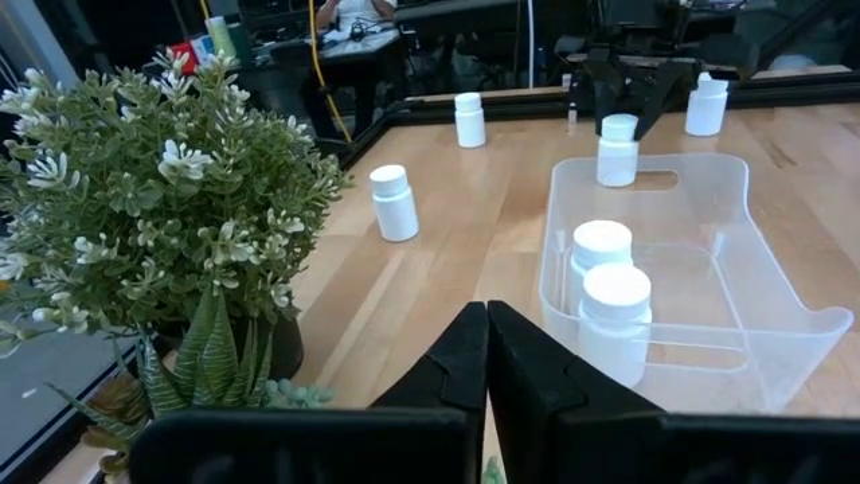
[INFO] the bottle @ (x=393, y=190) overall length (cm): 7.9
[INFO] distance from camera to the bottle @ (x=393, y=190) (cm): 43.3
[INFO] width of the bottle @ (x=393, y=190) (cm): 4.1
